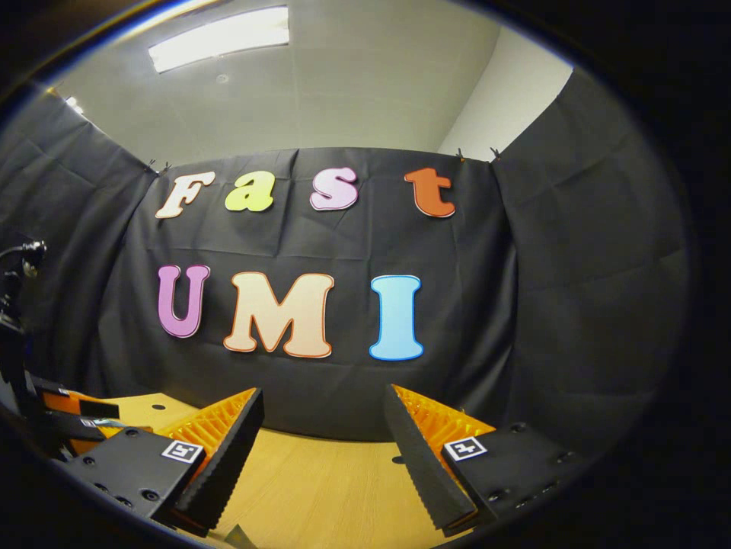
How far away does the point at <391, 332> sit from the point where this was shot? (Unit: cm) 75.5
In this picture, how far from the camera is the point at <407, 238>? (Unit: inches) 34.6
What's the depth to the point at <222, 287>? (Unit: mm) 752
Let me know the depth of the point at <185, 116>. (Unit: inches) 57.4
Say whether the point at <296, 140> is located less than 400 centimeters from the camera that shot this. Yes.
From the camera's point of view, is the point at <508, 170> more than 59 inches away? No.
